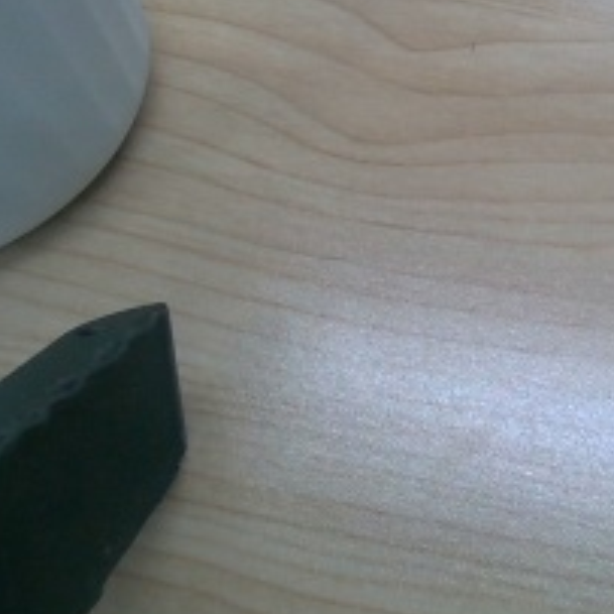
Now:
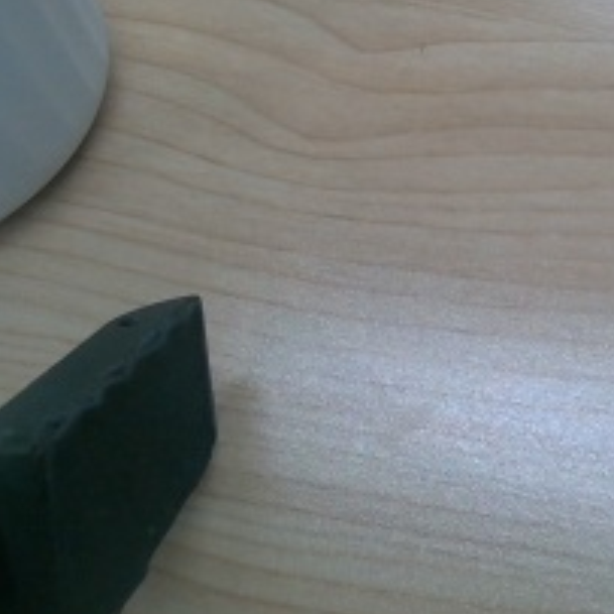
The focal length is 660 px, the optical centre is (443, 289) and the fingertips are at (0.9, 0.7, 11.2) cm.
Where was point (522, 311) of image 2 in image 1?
[584, 329]
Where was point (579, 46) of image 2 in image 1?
out of view
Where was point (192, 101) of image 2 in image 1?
[235, 100]
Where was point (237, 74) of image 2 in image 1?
[281, 72]
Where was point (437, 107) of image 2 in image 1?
[490, 110]
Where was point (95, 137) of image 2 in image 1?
[136, 137]
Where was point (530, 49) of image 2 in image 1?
[585, 51]
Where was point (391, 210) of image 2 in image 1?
[445, 219]
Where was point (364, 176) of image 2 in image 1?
[416, 183]
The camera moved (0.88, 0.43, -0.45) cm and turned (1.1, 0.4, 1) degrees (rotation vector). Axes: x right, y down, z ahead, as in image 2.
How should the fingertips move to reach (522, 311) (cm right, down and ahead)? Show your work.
In image 1: (584, 329)
Lens distortion: small
Corrected for the turn = (584, 329) rotated by (-1.1, -0.4, -1) degrees = (580, 339)
Shift in x = 580 - 522 = 58 px
Pixels from centre = 580 - 443 = 137 px
Depth = (focal length * move right - pixels from centre * move ahead) / shift = (660 * 0.88 - 137 * (-0.45)) / 58 = (580.8 - (-61.65)) / 58 = 642.45 / 58 = 11.1 cm
Right of the camera = (x - centre x) * depth / focal length = (522 - 443) * 11.1 / 660 = 1.3 cm
Down from the camera = (y - centre y) * depth / focal length = (311 - 289) * 11.1 / 660 = 0.4 cm
From the fingertips = (right, down, depth) - fingertips = (1.3, 0.4, 11.1) - (0.9, 0.7, 11.2) = (0.4, -0.3, -0.1) cm
Between the fingers? yes
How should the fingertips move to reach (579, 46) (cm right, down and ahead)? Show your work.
In image 1: out of view, so can't triangulate
Depth by eye ~ 14.0 cm
Right of the camera = (x - centre x) * depth / focal length = (579 - 443) * 14.0 / 660 = 2.9 cm
Down from the camera = (y - centre y) * depth / focal length = (46 - 289) * 14.0 / 660 = -5.2 cm
From the fingertips = (right, down, depth) - fingertips = (2.9, -5.2, 14.0) - (0.9, 0.7, 11.2) = (2.0, -5.9, 2.8) cm
Between the fingers? no
